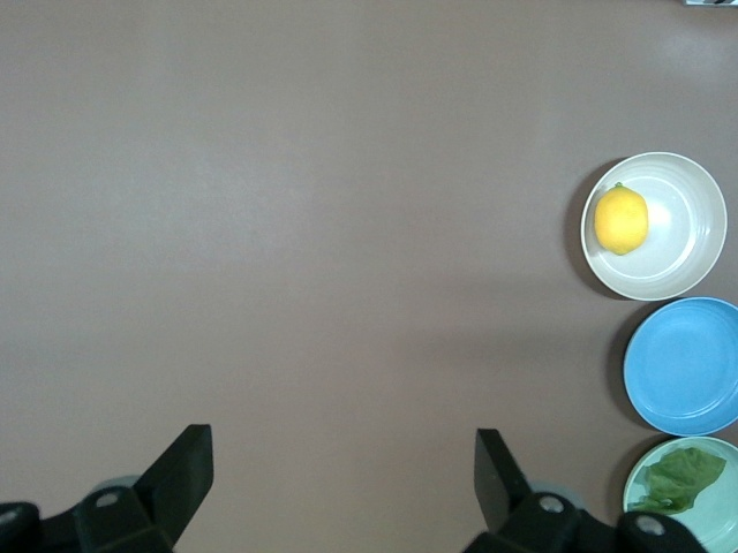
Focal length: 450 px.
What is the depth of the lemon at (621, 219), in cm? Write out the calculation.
Actual span ≈ 7.6 cm
Edge pixels: (605, 247), (637, 193)
Span in pixels = √((637 − 605)² + (247 − 193)²) = 63 px
Depth = focal length × actual span ÷ span in pixels = 450 × 7.6 ÷ 63 = 54.3 cm
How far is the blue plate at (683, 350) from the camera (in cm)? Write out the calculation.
Actual span ≈ 19.1 cm
Edge pixels: (680, 300), (680, 434)
Span in pixels = 434 − 300 = 134 px
Depth = focal length × actual span ÷ span in pixels = 450 × 19.1 ÷ 134 = 64.1 cm
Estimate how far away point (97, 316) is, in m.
0.61
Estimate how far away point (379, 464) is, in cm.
63.7
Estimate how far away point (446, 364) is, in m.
0.63
